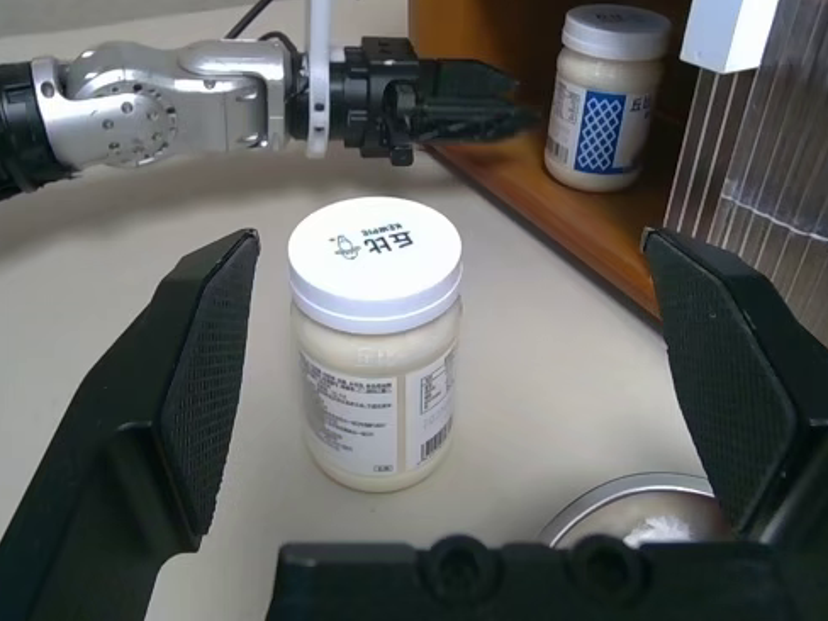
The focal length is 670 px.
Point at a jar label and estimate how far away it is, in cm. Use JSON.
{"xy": [599, 129], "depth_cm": 32.4}
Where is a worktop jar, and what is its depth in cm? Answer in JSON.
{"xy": [374, 260], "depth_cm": 19.7}
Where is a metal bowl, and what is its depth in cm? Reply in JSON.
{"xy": [618, 506], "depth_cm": 18.1}
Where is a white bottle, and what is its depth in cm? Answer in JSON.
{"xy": [615, 43], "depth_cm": 30.2}
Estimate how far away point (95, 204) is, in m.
0.366
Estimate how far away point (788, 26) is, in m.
0.199
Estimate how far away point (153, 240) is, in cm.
34.0
